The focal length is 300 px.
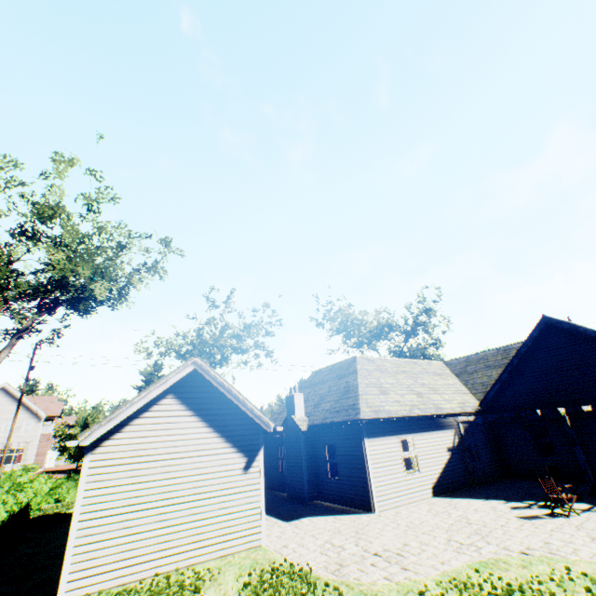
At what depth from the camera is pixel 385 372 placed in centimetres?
1961

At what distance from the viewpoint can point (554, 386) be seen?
15477mm

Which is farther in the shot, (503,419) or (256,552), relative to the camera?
(503,419)

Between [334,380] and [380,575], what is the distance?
12940 mm

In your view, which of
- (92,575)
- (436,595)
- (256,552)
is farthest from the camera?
(256,552)

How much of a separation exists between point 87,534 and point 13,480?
1961 cm

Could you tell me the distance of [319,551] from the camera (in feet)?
27.7

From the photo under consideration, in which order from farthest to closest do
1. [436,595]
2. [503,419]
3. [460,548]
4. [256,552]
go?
[503,419] → [256,552] → [460,548] → [436,595]

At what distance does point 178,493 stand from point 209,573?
2.12 meters

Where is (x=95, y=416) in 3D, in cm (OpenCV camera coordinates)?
(-1716, 1006, 2525)

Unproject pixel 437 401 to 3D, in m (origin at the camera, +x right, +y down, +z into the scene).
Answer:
(7.96, 5.94, 17.05)

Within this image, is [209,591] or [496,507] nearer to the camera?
[209,591]

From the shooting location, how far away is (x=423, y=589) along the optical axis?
6.11 metres

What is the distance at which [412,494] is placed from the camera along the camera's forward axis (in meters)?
13.0

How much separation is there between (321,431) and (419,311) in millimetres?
30680

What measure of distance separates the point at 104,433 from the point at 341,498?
10404 millimetres

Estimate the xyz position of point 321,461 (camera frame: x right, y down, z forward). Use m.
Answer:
(1.20, 8.24, 15.03)

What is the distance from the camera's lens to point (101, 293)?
21.0 m

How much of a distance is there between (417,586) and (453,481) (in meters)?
10.2

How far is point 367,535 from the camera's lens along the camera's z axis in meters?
9.34

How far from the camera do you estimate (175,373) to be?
9.48 m

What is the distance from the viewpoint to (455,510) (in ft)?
36.6
